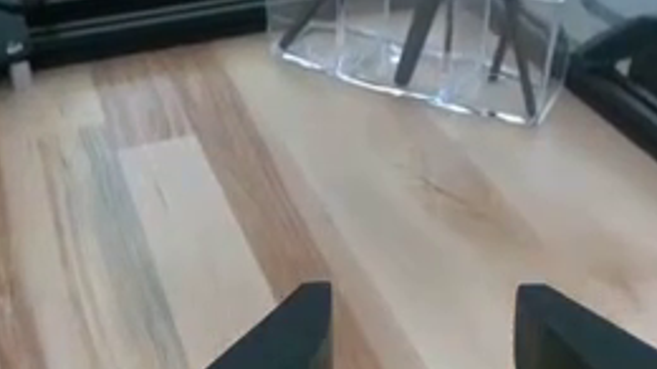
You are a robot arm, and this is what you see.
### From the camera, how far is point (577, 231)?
39.2 centimetres from the camera.

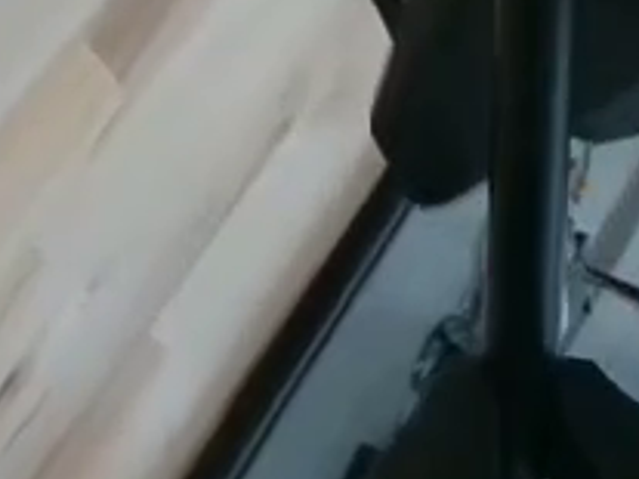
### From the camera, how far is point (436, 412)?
9.0 centimetres from the camera.

